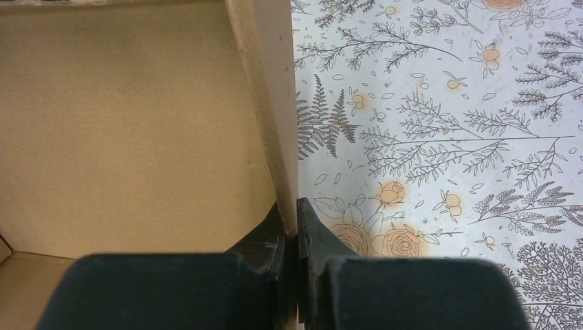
The box seen at [148, 130] lies ahead of the gripper tips, along the gripper axis, by 28 mm.
The sideways correction needed to align the end effector with the box seen at [148, 130] is 72 mm to the left.
